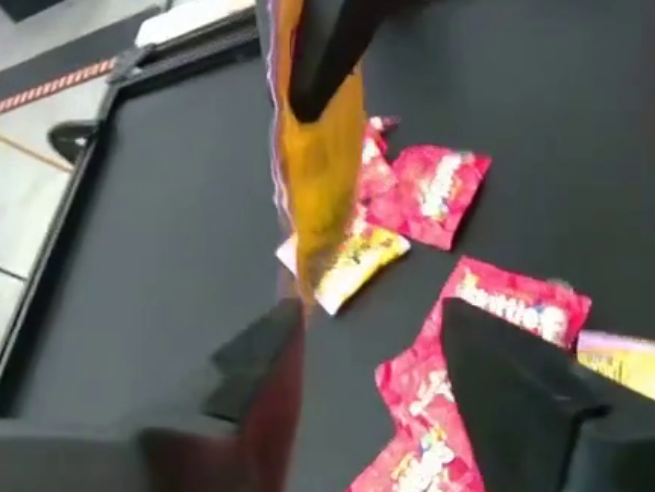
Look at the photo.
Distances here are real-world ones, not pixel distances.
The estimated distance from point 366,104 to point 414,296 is two hundred six millimetres.
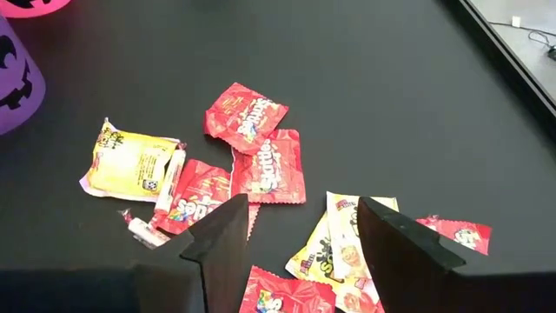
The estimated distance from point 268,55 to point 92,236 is two hundred seventy-one millimetres.
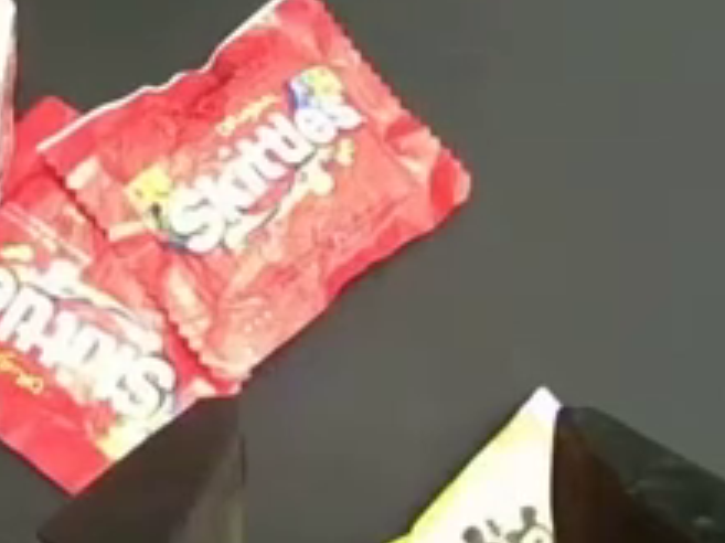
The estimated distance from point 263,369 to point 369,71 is eighty-one millimetres.
